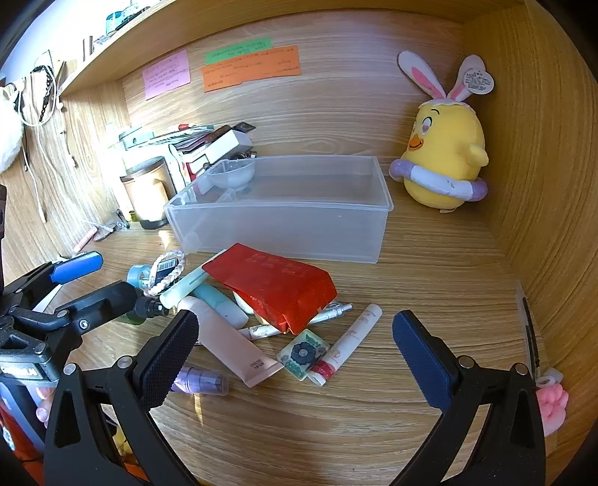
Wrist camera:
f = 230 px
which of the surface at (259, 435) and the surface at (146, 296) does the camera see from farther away the surface at (146, 296)
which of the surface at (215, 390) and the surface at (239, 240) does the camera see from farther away the surface at (239, 240)
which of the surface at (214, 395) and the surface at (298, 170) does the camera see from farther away the surface at (298, 170)
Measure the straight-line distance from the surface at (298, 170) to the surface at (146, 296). 27.5 cm
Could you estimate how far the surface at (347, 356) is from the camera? 15.7 cm
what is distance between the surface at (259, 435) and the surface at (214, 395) 4.9 cm
